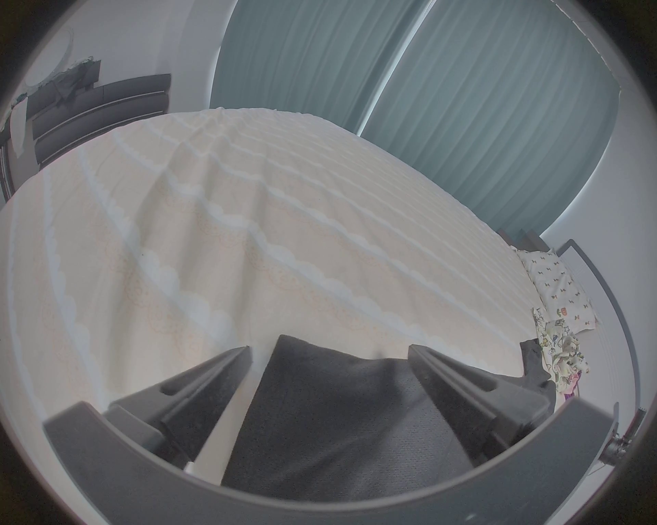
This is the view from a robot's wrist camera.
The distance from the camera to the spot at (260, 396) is 0.072 meters.
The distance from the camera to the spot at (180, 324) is 0.081 meters.
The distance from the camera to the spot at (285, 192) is 0.204 meters.
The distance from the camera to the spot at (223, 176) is 0.181 meters.
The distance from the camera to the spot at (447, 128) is 0.869 meters.
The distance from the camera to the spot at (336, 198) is 0.243 meters.
